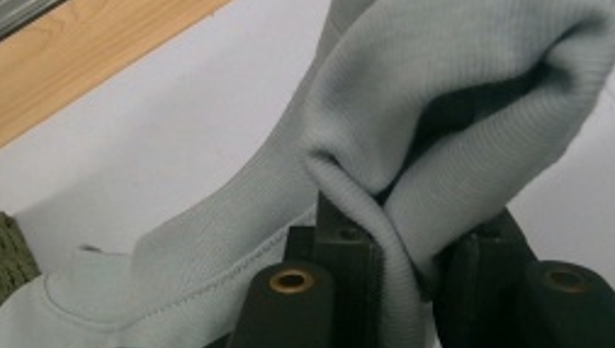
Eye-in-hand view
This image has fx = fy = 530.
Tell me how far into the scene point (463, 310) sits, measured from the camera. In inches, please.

The distance between the lens and point (463, 310) is 3.1 in.

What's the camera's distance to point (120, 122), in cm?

From where the picture was taken, point (120, 122) is about 38.5 cm away.

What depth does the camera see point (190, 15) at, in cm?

Relative to the camera, point (190, 15) sits at a depth of 41.9 cm.

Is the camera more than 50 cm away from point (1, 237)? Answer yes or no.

No.

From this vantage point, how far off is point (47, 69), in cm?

The range from the camera to point (47, 69) is 42.8 cm.

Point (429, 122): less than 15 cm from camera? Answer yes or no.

Yes.

